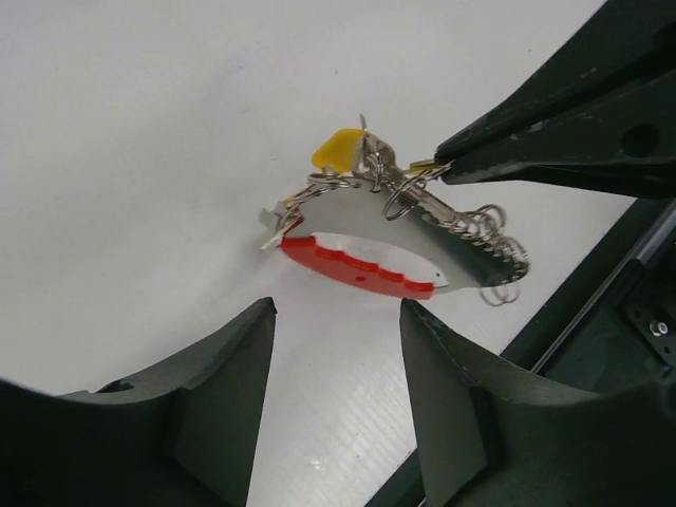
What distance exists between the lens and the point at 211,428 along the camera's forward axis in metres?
0.08

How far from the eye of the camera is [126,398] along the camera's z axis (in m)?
0.06

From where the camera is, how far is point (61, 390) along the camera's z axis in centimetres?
23.6

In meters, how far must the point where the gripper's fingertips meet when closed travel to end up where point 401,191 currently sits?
0.06

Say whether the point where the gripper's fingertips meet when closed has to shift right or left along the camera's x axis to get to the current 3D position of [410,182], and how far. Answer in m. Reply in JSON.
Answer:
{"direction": "right", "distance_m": 0.029}

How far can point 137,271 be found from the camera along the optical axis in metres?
0.26

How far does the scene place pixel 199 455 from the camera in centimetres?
7.2

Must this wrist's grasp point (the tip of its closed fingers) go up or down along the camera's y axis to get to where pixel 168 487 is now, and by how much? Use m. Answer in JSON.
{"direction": "down", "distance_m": 0.019}

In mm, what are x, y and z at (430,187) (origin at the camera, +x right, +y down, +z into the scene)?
(74, -59, 339)

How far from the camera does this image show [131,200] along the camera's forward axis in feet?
0.89

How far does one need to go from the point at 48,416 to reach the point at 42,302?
0.829 feet

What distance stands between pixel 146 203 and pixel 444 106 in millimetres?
258

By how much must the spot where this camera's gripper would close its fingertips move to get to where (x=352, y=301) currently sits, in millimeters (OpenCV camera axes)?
(10, 12, 147)

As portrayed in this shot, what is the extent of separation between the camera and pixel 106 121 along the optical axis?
0.28 metres

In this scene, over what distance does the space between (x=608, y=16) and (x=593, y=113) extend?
0.073 ft

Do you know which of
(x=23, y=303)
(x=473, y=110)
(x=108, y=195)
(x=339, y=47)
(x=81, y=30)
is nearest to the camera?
(x=23, y=303)

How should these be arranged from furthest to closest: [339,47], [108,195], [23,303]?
[339,47]
[108,195]
[23,303]

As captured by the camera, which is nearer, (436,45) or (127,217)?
(127,217)

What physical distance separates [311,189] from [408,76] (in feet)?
0.79

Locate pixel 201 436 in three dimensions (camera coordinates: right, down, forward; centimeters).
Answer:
(-2.5, 3.1, 7.3)

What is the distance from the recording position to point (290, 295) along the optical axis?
0.28 meters

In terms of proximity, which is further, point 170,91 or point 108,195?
point 170,91

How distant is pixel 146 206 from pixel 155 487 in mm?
244

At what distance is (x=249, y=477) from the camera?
0.365ft

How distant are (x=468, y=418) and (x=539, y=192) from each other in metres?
0.35

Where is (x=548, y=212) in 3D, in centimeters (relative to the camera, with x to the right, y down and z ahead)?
(18.8, -4.3, 37.1)

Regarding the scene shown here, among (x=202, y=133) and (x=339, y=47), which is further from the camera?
(x=339, y=47)
